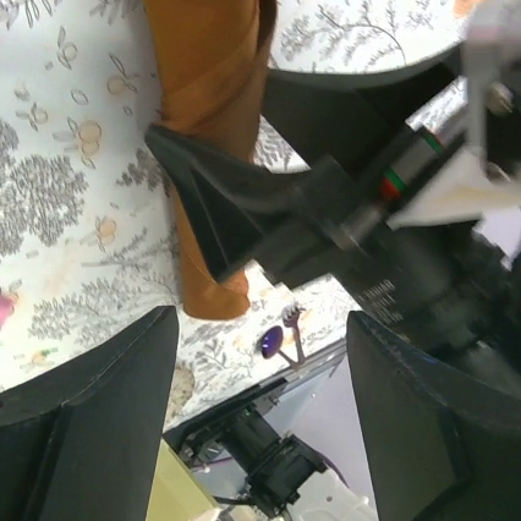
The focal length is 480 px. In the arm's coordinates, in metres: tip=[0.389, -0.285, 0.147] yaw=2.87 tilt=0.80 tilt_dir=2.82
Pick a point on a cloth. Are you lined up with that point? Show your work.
Cloth: at (209, 11)
Spot straight below the gripper: (49, 140)
Offset right in the image ≈ 0.060 m
Offset up in the image ≈ 0.047 m
Image right, in the arm's axes = (cos(yaw), sin(yaw)) = (cos(2.87), sin(2.87)) = (-0.963, 0.268)
Image up, in the arm's axes = (-sin(yaw), cos(yaw)) = (-0.268, -0.963)
Move = offset right × image right + offset up × image up = 0.060 × (-0.963, 0.268) + 0.047 × (-0.268, -0.963) = (-0.070, -0.029) m
Goal = tip + move = (0.389, -0.285) + (-0.070, -0.029) = (0.319, -0.314) m
Distance to move = √((-0.070)² + (-0.029)²) = 0.076 m
Lined up (within 0.02 m)? 0.076 ≥ 0.02, so no
